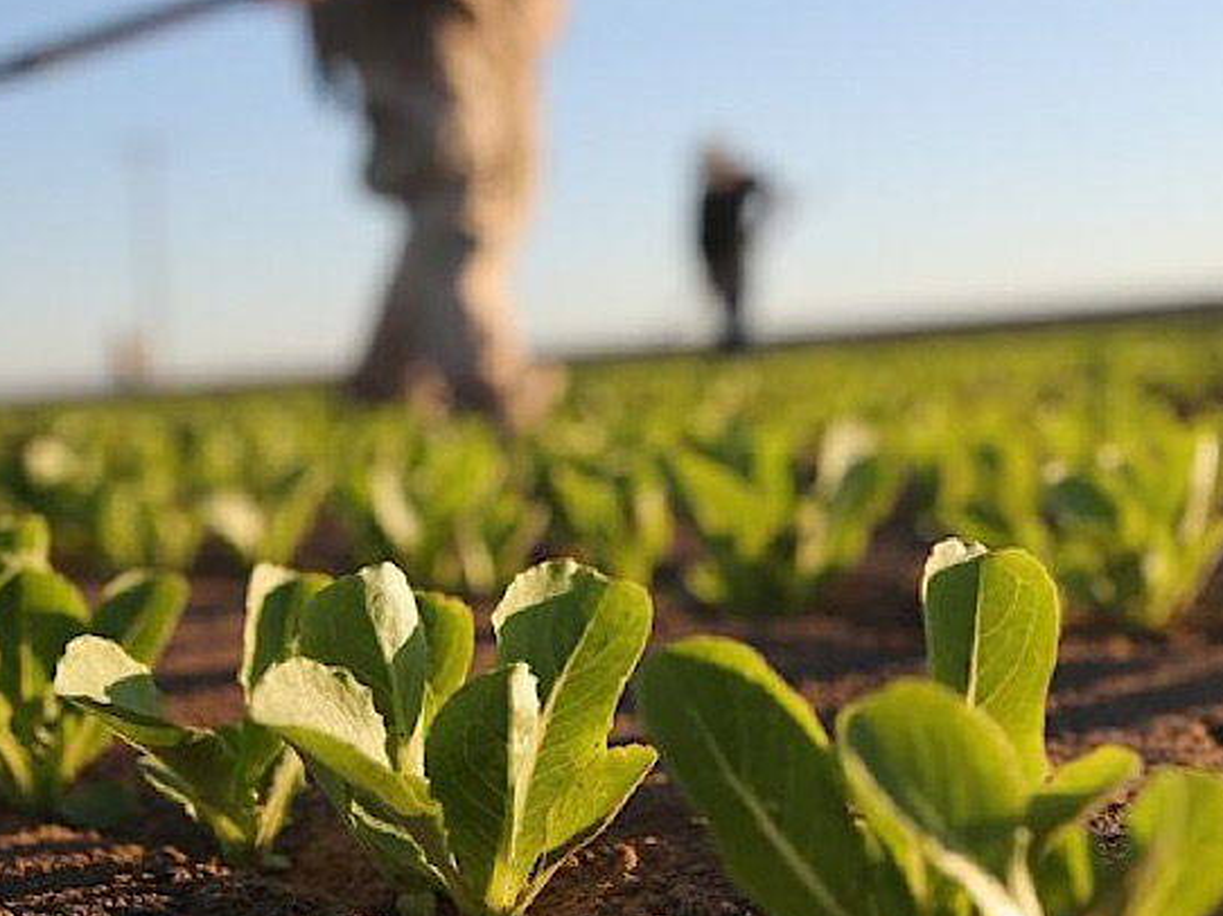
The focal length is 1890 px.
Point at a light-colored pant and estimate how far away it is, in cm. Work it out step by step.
Location: (452, 208)
Endpoints: (447, 398), (456, 19)
Size in the image = sqrt((456 - 447)**2 + (398 - 19)**2) = 379 px
True size ~ 76.0 cm
Distance = focal length * true size / size in the image = 1890 * 76.0 / 379 = 379.0 cm
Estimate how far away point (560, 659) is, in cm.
100.4
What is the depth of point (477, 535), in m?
1.80
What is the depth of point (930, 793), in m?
0.87
